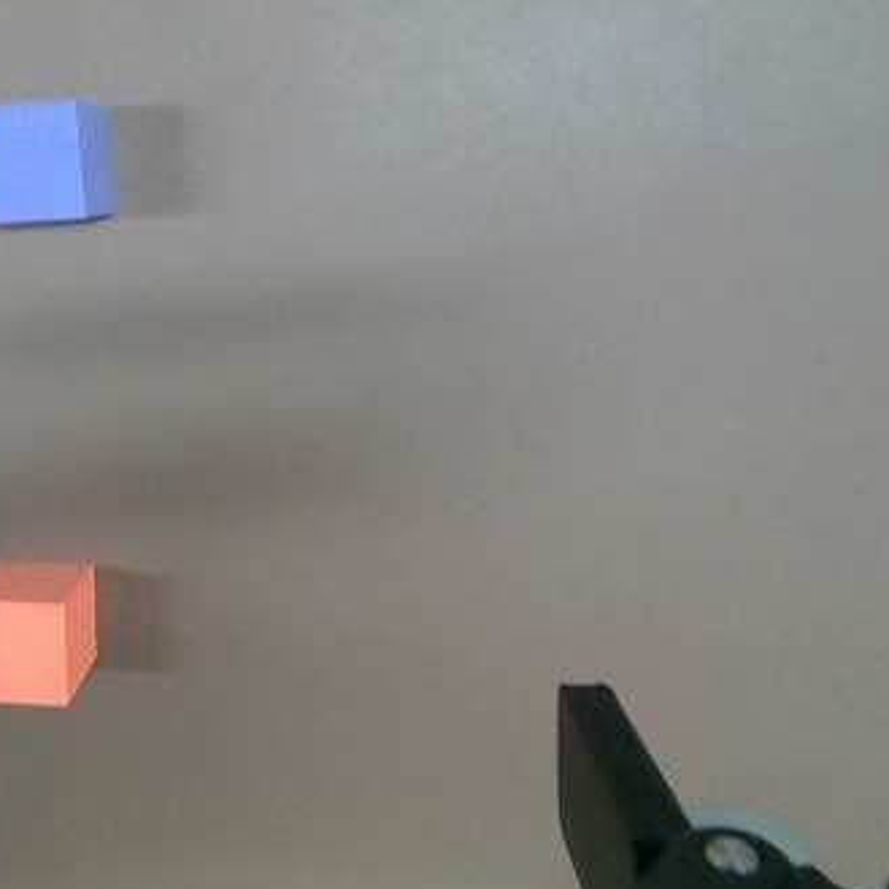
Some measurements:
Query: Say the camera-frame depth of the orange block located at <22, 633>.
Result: 57.3 centimeters.
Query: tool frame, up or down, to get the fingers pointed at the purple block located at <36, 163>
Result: Up.
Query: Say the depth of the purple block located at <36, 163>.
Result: 52.8 centimeters.
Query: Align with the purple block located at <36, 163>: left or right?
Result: Left.
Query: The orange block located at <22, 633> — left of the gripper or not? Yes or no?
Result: Yes.
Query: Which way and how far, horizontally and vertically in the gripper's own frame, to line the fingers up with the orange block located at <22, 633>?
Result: Left by 14.9 centimeters, down by 15.6 centimeters.
